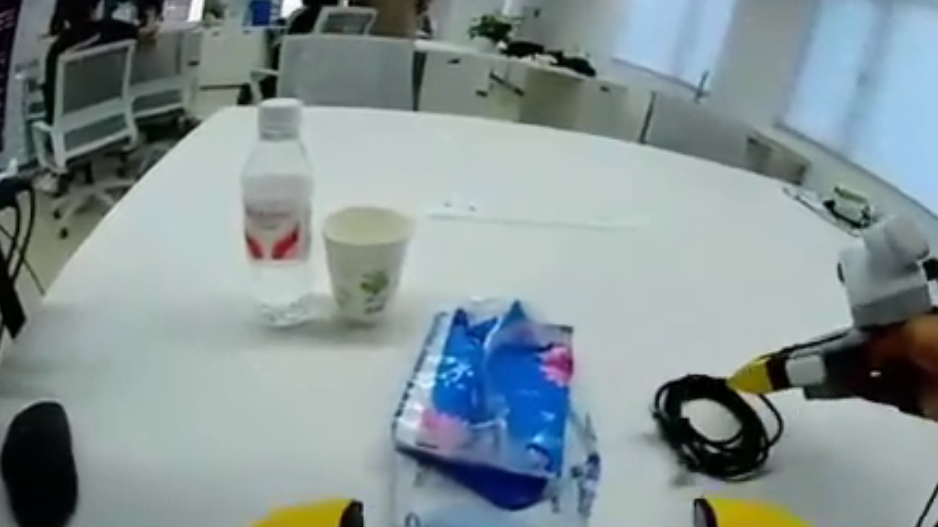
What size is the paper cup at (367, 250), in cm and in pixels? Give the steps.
True span ≈ 9.4 cm
Opposite edges: (367, 207), (367, 323)
Span in pixels = 323 - 207 = 116 px
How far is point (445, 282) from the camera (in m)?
0.44
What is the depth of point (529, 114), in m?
3.60
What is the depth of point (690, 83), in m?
3.14
